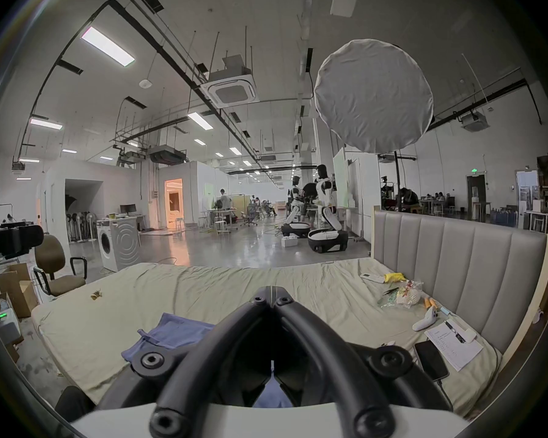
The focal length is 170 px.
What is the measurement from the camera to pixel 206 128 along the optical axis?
4.64 m

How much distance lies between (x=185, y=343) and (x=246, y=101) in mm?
4206

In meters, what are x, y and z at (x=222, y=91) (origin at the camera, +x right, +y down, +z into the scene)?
(-1.034, -2.584, 2.782)

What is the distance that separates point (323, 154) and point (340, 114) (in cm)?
522.5

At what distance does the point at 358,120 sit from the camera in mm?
1000

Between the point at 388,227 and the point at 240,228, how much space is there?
5.97 metres

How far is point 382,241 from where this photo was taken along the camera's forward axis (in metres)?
0.99

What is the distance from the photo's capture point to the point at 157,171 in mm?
6898

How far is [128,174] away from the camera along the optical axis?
19.070 feet

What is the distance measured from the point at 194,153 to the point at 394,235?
8.64 m

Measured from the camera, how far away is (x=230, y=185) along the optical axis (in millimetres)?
7584

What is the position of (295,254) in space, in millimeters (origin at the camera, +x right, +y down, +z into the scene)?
(385, 636, 3064)

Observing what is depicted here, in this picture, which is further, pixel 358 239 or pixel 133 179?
pixel 133 179

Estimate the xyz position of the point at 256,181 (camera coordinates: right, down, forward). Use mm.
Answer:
(-793, -1674, 7610)

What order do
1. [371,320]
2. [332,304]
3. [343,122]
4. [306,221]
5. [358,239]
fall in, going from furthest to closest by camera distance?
[306,221]
[358,239]
[343,122]
[332,304]
[371,320]

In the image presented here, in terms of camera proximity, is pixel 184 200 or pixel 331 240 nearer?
pixel 331 240

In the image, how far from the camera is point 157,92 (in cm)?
410.5

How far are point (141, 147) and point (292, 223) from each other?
7.20m

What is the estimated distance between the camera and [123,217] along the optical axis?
7.056 feet

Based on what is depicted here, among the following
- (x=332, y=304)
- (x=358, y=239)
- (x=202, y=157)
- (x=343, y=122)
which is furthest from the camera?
(x=202, y=157)

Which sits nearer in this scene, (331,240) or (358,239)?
(331,240)

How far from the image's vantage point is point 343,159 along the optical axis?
12.561 feet

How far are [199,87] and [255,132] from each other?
214.76 inches
